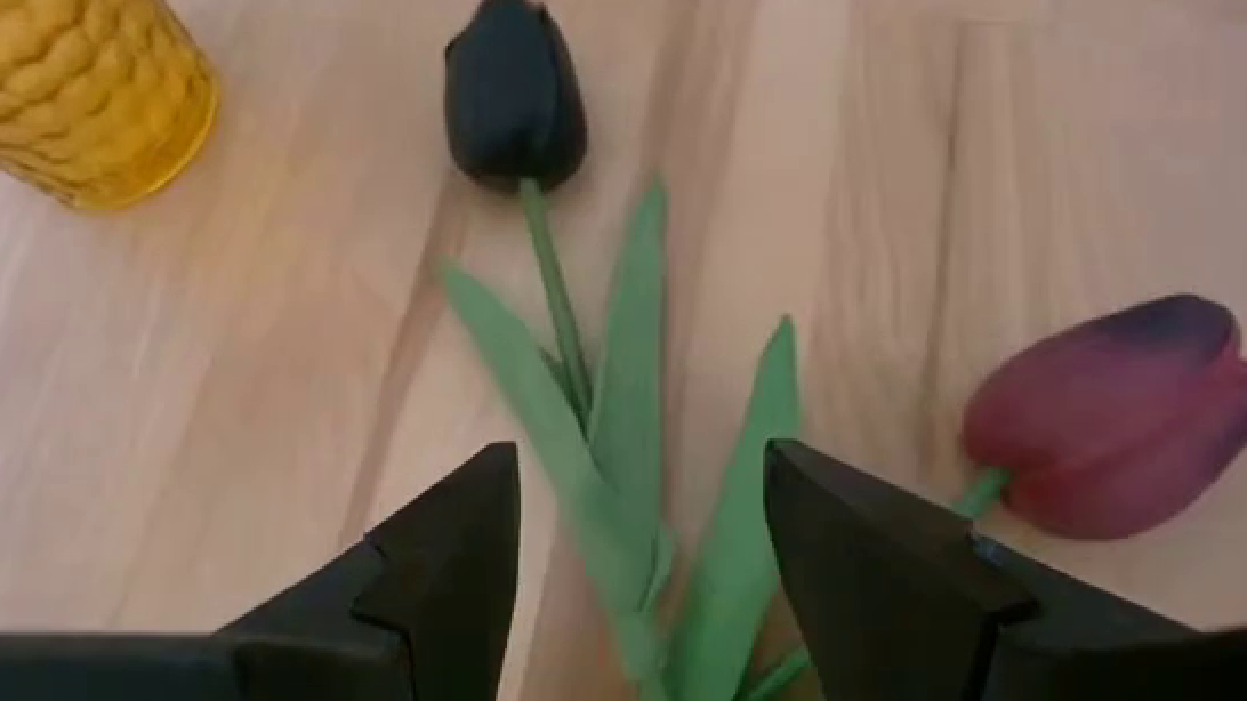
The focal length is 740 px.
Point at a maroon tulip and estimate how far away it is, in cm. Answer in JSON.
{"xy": [1129, 412], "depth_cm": 11.6}
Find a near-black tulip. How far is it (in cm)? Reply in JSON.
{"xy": [512, 87], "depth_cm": 16.3}
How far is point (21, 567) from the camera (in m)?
0.171
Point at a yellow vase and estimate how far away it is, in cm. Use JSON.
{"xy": [19, 49], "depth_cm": 15.6}
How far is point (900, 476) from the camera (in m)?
0.149
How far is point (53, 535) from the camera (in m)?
0.173
